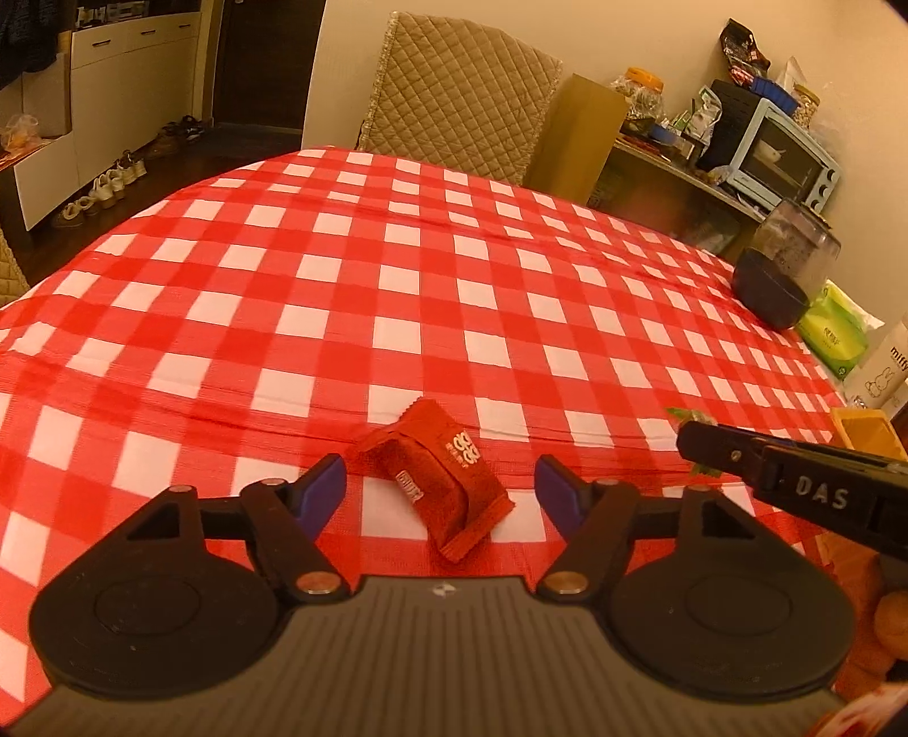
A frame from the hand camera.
the red-and-white checked cloth located at <396, 272> is the destination; in depth from the camera, the small red foil snack packet goes farther
The way the red-and-white checked cloth located at <396, 272> must go, vertically in the frame, to land at the small red foil snack packet is down.
